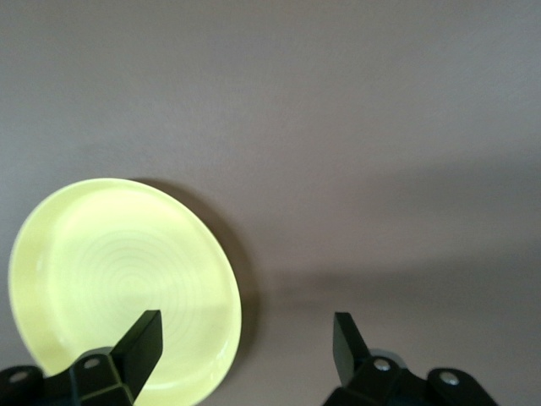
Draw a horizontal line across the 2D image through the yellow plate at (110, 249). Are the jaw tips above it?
No.
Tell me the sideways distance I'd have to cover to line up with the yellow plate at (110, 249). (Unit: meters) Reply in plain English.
The sideways correction needed to align the end effector with the yellow plate at (110, 249) is 0.113 meters left.
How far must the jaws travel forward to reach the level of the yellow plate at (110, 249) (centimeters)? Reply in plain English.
Projected onto the approach axis, the distance from the fingertips to the yellow plate at (110, 249) comes to 9.0 centimeters.
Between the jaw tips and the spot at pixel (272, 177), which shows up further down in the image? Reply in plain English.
The jaw tips are further down in the image.
